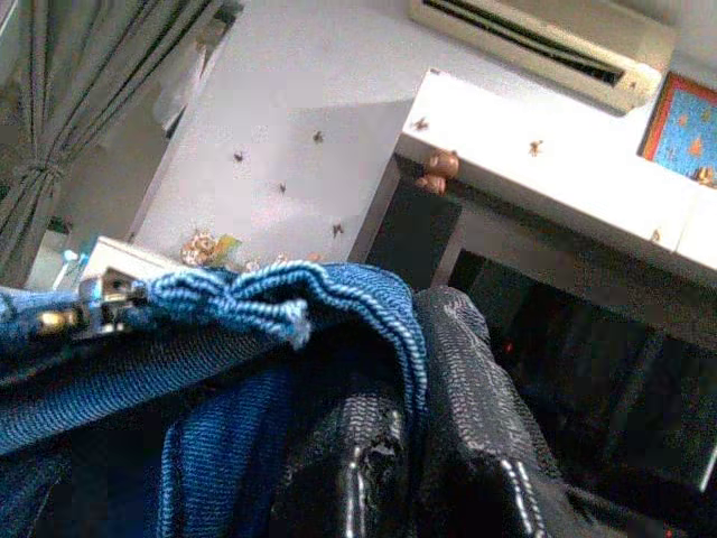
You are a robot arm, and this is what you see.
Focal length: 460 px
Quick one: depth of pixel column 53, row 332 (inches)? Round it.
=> 3 in
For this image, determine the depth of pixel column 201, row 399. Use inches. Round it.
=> 3 in
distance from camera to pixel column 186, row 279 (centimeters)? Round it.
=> 7 cm
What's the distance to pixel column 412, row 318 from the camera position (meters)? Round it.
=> 0.07 m
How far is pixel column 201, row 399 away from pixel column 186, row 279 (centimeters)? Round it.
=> 2 cm
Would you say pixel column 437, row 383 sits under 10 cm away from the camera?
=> yes
